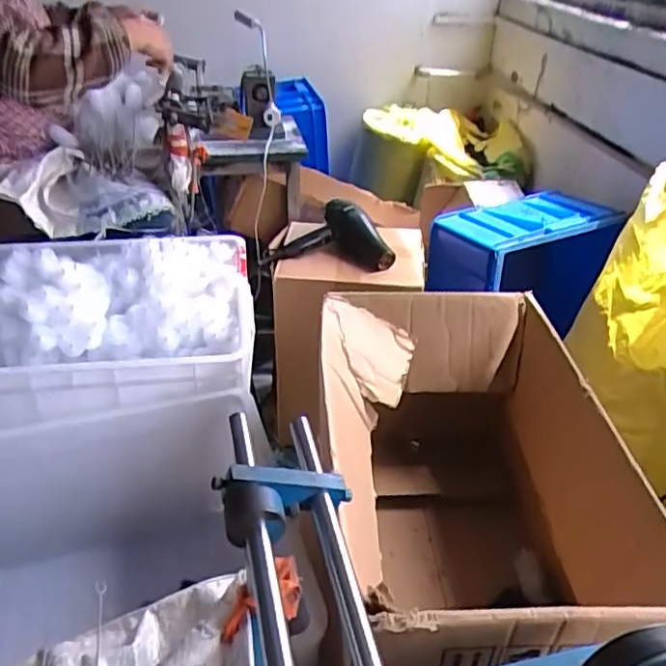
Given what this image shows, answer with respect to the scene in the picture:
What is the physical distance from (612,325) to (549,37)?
1208 mm

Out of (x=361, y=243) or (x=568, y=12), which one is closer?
(x=361, y=243)

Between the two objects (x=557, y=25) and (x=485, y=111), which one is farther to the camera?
(x=485, y=111)

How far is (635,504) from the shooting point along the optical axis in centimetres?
98.5

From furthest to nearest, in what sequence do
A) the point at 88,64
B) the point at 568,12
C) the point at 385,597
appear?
the point at 568,12 → the point at 88,64 → the point at 385,597

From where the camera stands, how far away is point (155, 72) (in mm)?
1477

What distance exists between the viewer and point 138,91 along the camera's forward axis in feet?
5.284

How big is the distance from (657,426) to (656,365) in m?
0.102

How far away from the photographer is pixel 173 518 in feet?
3.149

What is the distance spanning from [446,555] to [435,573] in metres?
0.032

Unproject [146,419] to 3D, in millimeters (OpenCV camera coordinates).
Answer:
(-264, 122, 899)

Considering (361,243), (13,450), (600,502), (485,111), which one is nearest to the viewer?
(13,450)

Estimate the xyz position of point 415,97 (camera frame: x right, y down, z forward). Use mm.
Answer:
(309, -880, 2379)

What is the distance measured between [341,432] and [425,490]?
0.874 feet

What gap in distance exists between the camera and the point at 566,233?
4.246 feet

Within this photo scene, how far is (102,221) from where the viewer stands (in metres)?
1.276

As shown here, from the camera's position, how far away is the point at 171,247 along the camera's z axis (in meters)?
1.102

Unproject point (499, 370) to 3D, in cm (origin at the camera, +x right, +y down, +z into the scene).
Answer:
(25.2, 5.6, 96.2)

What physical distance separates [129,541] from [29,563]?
14.6 centimetres

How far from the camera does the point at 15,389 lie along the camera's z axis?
0.877 metres

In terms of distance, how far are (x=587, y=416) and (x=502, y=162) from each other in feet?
4.023

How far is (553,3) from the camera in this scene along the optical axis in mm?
1818

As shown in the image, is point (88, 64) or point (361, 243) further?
point (361, 243)
